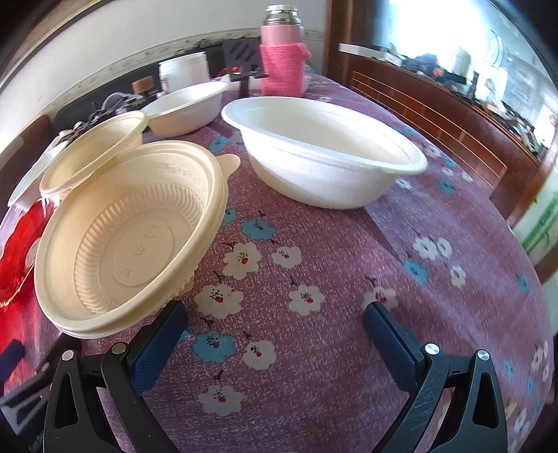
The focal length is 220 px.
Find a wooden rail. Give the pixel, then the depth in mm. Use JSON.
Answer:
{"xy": [436, 115], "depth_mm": 549}

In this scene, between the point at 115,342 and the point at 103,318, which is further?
the point at 115,342

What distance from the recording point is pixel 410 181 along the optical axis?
0.185 metres

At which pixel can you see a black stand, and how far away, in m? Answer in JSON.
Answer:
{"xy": [244, 59], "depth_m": 0.238}

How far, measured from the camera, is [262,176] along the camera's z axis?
0.143 m

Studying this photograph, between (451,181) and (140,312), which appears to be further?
(451,181)

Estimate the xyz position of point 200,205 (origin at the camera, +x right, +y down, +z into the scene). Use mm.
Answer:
(-52, -25, 142)

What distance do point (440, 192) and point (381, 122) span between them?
0.098m

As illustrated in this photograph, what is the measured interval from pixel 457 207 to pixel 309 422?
0.233 m

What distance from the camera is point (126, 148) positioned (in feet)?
0.461

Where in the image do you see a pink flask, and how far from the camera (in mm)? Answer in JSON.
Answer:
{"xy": [281, 62], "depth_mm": 254}

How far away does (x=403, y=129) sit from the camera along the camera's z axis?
0.240 meters

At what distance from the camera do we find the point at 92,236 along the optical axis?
0.427 ft

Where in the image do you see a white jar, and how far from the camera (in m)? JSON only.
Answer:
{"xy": [185, 69], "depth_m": 0.241}

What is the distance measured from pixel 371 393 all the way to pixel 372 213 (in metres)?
0.129

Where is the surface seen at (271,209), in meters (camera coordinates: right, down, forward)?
(-0.003, -0.023, 0.158)

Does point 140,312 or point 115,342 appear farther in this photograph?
point 115,342

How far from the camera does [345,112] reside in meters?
0.180

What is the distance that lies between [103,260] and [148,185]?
0.072 metres

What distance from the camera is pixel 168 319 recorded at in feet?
0.291

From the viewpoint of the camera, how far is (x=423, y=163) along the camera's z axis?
0.348ft
